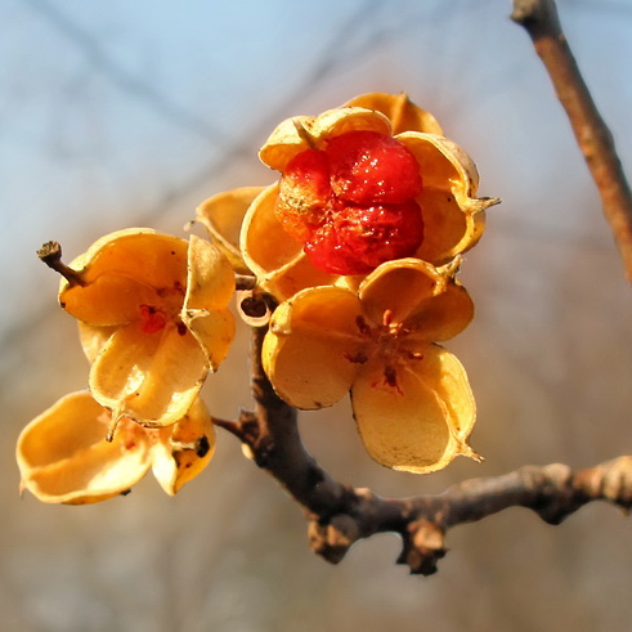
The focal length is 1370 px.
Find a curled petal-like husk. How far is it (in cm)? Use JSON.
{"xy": [107, 452], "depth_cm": 6.9}
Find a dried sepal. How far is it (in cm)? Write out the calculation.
Position in the image: (381, 362)
Endpoints: (294, 295), (476, 455)
Apparent size = sqrt((476 - 294)^2 + (455 - 295)^2) = 242 px
True size ≈ 1.1 cm
Depth = focal length * true size / apparent size = 1370 * 1.1 / 242 = 6.2 cm
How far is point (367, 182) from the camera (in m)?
0.06
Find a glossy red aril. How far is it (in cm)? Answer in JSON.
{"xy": [353, 202], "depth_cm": 6.3}
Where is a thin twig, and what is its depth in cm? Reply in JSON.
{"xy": [426, 512], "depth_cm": 7.3}
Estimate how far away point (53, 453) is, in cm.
6.9
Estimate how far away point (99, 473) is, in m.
0.07
